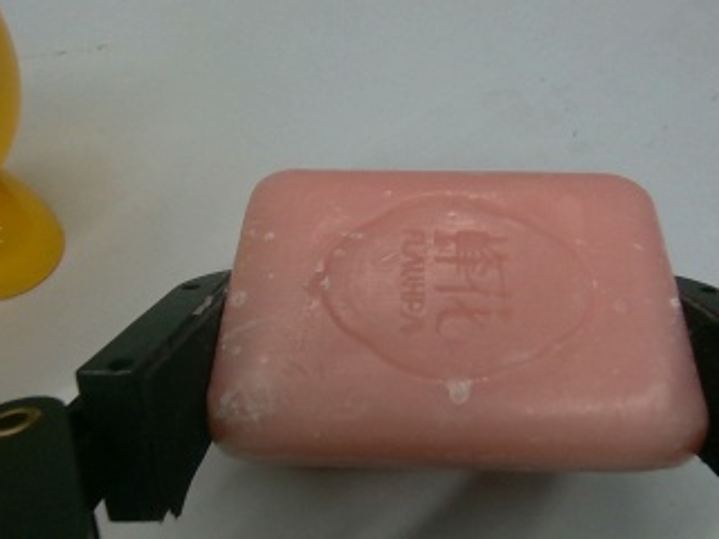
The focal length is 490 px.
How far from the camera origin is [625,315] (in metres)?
0.07

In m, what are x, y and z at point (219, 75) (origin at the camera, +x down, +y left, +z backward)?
(-0.067, 0.048, -0.170)

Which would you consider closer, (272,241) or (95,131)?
(272,241)

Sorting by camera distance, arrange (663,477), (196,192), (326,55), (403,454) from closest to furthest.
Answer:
(403,454), (663,477), (196,192), (326,55)

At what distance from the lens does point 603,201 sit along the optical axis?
0.08m

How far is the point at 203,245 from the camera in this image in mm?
137

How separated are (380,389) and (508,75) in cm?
13.6

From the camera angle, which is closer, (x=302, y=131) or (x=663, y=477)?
(x=663, y=477)

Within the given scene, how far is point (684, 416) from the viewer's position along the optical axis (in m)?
0.07

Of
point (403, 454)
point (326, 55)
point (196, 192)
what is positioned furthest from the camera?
point (326, 55)

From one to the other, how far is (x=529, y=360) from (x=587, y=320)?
1.1 centimetres

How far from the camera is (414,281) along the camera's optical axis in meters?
0.08

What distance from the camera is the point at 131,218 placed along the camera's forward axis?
142 millimetres

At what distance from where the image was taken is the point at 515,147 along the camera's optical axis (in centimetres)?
14.9

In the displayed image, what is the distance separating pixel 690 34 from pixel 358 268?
0.586ft

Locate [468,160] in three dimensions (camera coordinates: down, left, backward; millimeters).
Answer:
(-33, -33, -147)

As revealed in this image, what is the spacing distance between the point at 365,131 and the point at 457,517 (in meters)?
0.11

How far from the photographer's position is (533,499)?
101 mm

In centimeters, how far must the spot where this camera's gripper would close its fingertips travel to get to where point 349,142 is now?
6.5

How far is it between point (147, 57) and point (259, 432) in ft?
0.52

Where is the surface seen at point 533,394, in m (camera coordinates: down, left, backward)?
(0.018, -0.025, -0.067)

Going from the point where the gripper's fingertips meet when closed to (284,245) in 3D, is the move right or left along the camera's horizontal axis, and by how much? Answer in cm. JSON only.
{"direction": "left", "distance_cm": 2.9}

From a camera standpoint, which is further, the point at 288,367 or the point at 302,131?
the point at 302,131

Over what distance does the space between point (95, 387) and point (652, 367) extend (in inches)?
2.97

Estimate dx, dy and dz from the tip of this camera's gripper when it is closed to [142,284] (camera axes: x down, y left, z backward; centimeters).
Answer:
(-0.4, 7.4, -1.9)

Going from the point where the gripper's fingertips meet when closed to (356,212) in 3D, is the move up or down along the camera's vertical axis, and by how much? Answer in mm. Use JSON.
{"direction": "up", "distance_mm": 17}

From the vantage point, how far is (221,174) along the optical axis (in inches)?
5.86
